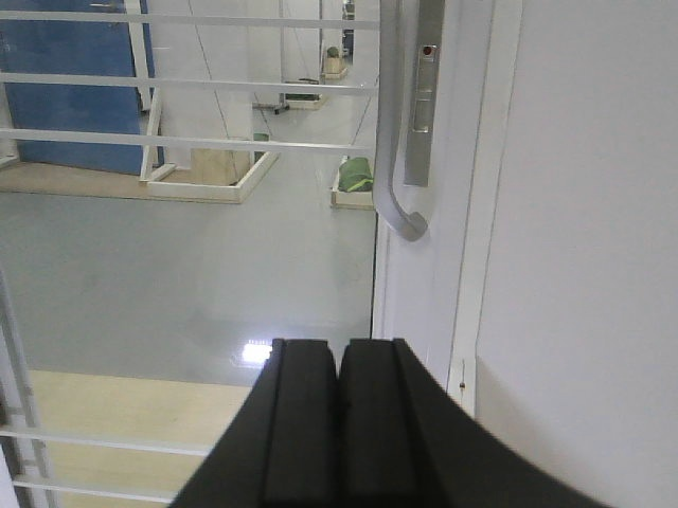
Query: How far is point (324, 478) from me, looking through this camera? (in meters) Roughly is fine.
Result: Roughly 0.07 meters from the viewpoint.
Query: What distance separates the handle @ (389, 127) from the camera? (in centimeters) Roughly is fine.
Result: Close to 52 centimeters.
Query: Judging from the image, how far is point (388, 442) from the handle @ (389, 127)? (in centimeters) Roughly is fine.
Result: Roughly 46 centimeters.
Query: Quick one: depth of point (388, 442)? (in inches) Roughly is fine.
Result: It's about 3 inches away.
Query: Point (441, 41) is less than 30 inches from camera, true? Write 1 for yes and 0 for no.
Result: 1
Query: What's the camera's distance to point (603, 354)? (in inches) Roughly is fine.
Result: Maybe 25 inches.
